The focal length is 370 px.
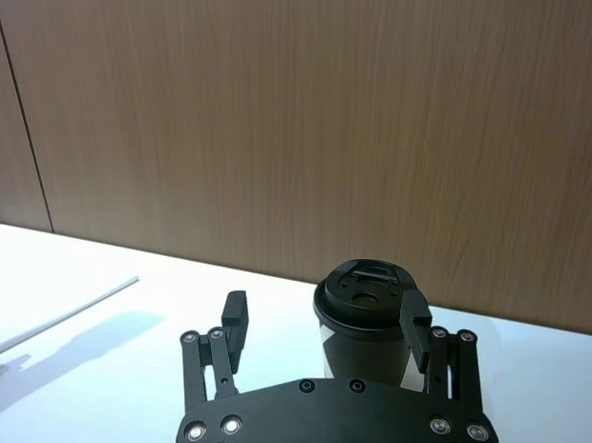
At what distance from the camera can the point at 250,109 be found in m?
0.439

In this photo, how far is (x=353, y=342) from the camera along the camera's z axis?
0.269 m

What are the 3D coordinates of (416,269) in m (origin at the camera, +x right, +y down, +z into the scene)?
(0.145, 0.058, 0.446)

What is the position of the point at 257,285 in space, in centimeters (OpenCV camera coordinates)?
(-5.1, 8.4, 49.5)

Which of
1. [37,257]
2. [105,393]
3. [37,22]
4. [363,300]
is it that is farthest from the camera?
[37,257]

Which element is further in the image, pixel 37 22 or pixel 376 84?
pixel 37 22

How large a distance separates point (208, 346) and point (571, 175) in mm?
380

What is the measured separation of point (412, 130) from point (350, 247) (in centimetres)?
15.8

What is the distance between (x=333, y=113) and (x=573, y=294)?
1.076 feet

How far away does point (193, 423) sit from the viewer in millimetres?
110

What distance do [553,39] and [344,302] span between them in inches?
11.61

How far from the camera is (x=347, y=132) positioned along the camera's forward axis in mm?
412

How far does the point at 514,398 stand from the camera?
328 millimetres

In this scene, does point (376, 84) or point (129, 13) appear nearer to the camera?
point (376, 84)

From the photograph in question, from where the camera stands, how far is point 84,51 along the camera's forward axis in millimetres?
483

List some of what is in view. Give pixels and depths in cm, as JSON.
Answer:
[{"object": "cup", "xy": [363, 294], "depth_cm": 28.5}]

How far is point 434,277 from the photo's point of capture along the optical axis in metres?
0.442

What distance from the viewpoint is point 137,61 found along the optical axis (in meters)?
0.463
